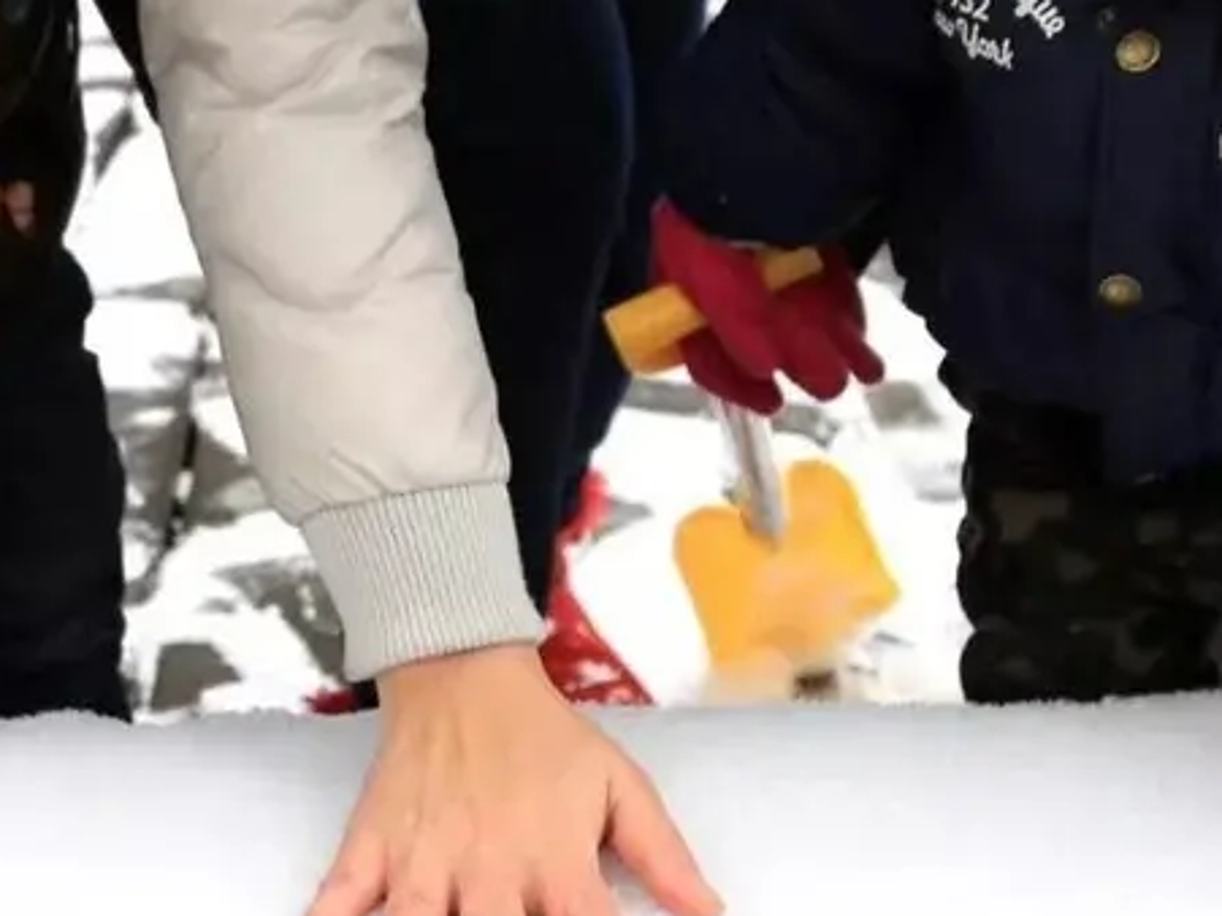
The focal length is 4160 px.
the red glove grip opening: 0.07 meters
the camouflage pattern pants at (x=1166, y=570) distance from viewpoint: 1.64 meters
